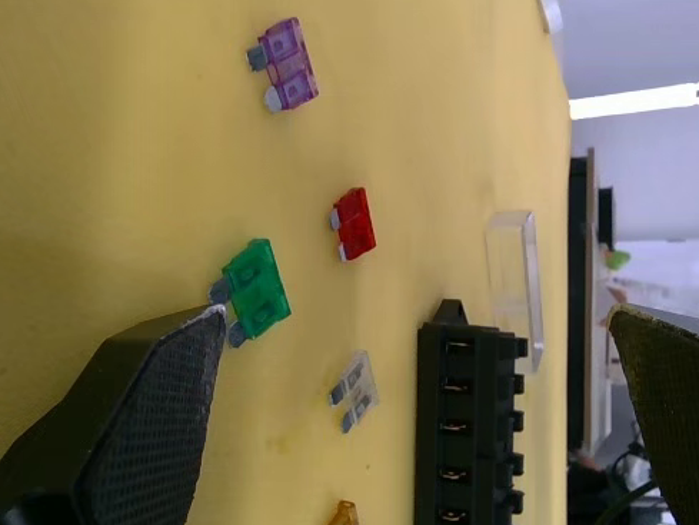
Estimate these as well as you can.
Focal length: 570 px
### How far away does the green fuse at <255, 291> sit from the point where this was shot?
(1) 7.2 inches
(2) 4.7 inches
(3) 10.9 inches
(2) 4.7 inches

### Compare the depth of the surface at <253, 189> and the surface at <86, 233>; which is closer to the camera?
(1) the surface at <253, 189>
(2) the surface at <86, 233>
(2) the surface at <86, 233>

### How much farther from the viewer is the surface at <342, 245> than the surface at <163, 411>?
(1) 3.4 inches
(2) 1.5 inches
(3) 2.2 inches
(1) 3.4 inches

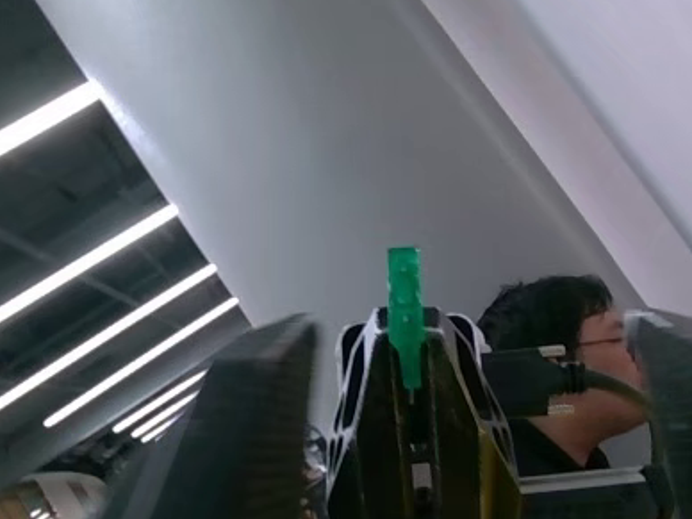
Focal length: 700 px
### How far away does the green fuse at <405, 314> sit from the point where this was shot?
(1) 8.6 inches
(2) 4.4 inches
(2) 4.4 inches

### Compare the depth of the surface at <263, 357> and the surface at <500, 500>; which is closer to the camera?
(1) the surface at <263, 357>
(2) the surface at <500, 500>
(1) the surface at <263, 357>

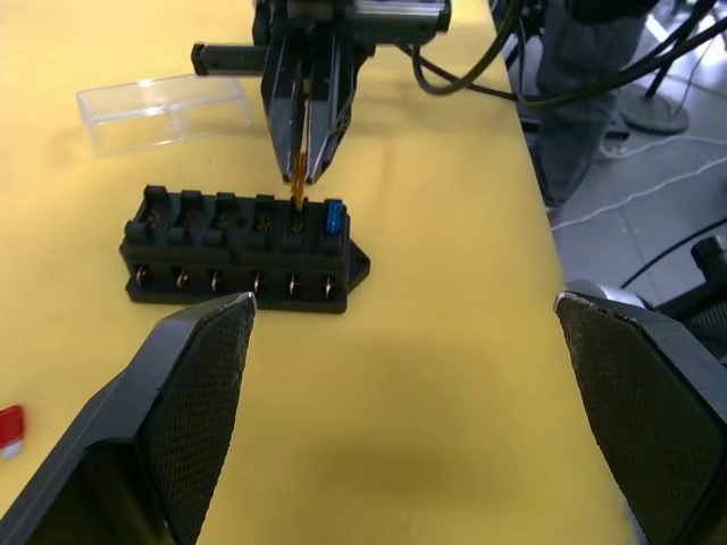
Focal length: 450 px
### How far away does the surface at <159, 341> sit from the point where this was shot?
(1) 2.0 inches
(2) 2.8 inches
(2) 2.8 inches

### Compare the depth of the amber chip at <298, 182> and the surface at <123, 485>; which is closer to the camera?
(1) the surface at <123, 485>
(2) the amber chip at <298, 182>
(1) the surface at <123, 485>

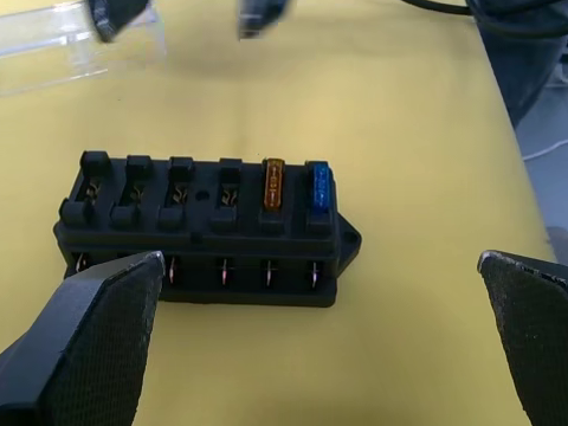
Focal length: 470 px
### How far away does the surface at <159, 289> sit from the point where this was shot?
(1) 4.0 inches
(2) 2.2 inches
(1) 4.0 inches

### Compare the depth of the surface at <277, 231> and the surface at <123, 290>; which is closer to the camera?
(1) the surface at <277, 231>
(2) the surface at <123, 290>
(2) the surface at <123, 290>

